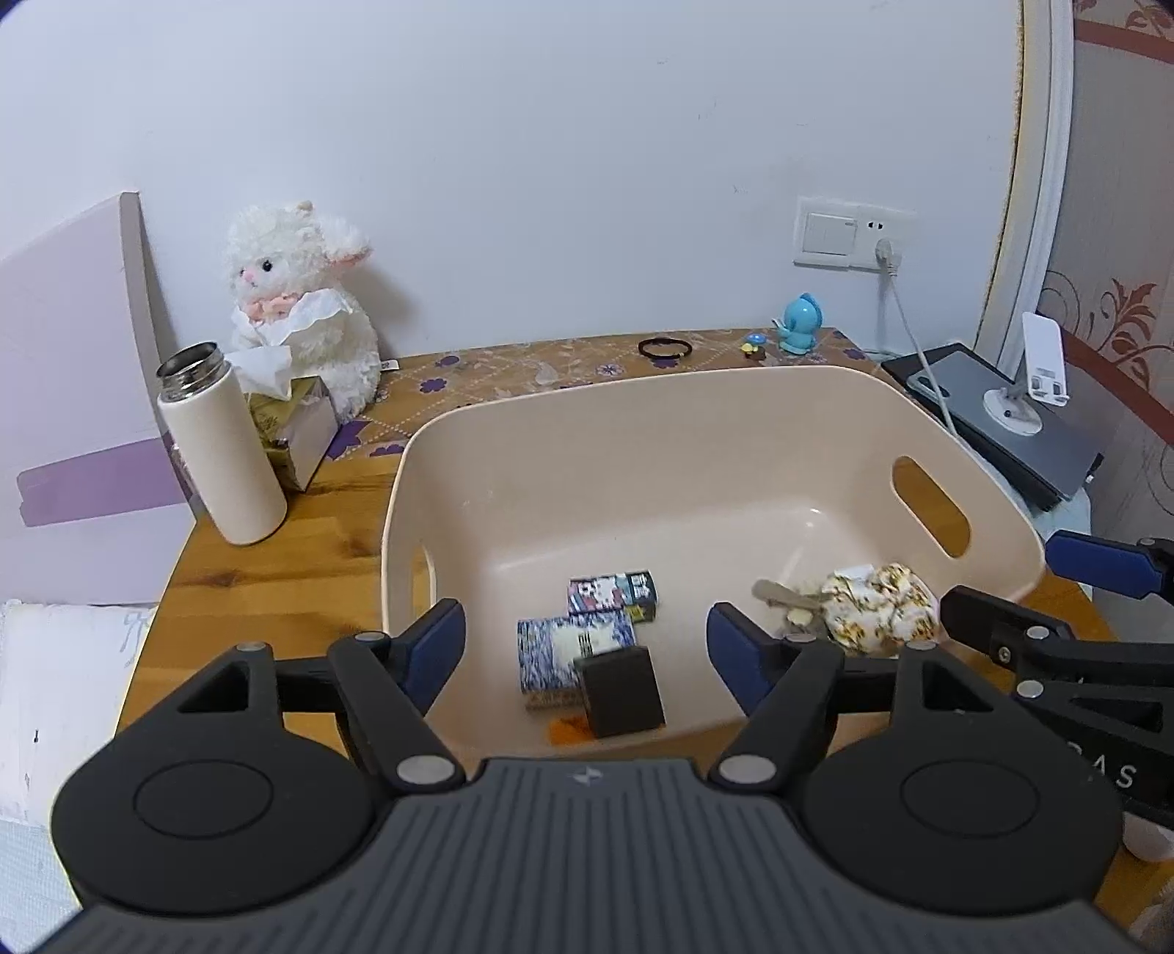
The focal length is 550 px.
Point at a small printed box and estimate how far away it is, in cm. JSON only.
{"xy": [621, 591], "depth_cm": 30.2}
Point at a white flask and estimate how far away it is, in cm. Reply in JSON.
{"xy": [202, 398], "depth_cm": 29.4}
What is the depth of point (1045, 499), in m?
0.467
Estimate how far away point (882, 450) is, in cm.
31.5
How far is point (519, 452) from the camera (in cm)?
30.9
